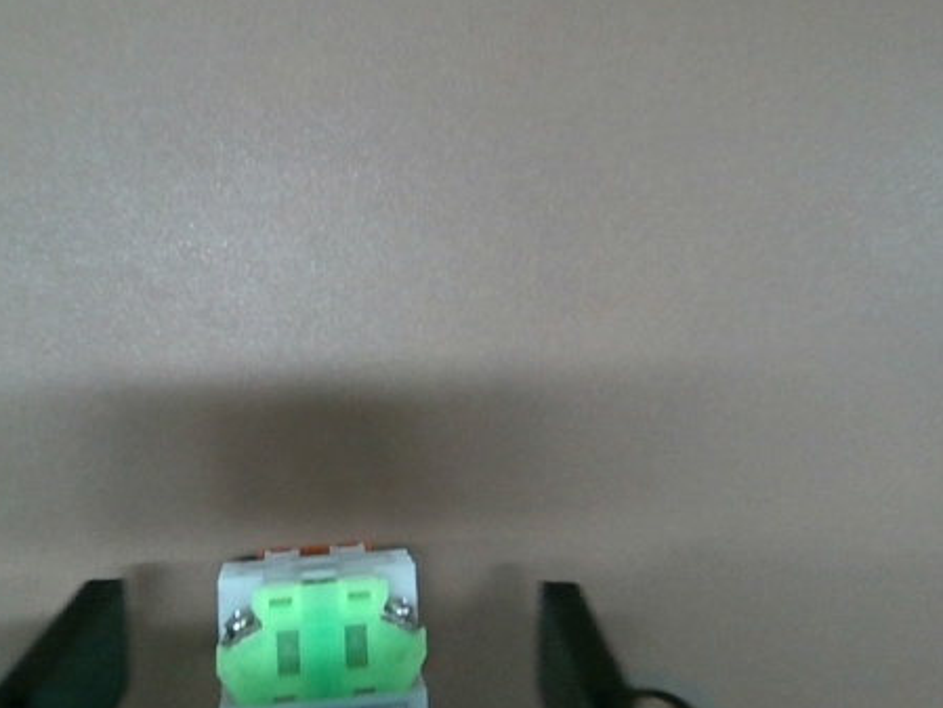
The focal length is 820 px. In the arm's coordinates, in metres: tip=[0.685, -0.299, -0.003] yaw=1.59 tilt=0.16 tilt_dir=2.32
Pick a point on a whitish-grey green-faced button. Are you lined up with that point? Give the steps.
Whitish-grey green-faced button: pixel (324, 675)
Where the gripper would land: (333, 611)
Gap right in the picture ~ -0.003 m
Gap up in the picture ~ -0.006 m
Picture right, in the arm's axes = (cos(yaw), sin(yaw)) = (cos(1.59), sin(1.59)) = (-0.019, 1.000)
Picture up, in the arm's axes = (-sin(yaw), cos(yaw)) = (-1.000, -0.019)
Move = gap right * picture right + gap up * picture up = -0.003 * (-0.019, 1.000) + (-0.006) * (-1.000, -0.019) = (0.006, -0.003) m
Goal = tip + move = (0.685, -0.299) + (0.006, -0.003) = (0.691, -0.302) m
Distance to move = sqrt(0.006**2 + (-0.003)**2) = 0.007 m
Lined up (within 0.02 m)? 0.007 < 0.02, so yes
